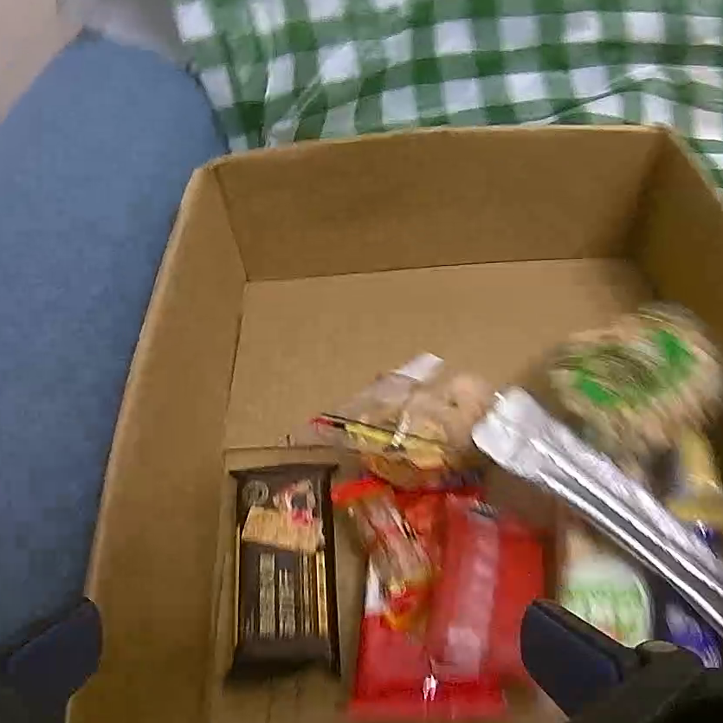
Estimate how far from the lens the dark bar is. Reply in plain English. Not visible? Then just say 'skip'.
From the viewpoint of this photo, the dark bar is 287mm away.
Find the long silver foil pouch. Give the pixel, then the depth in millimeters. Not visible? Then just say 'skip'.
(601, 502), 252mm
Any red packet in view? Answer yes or no.
yes
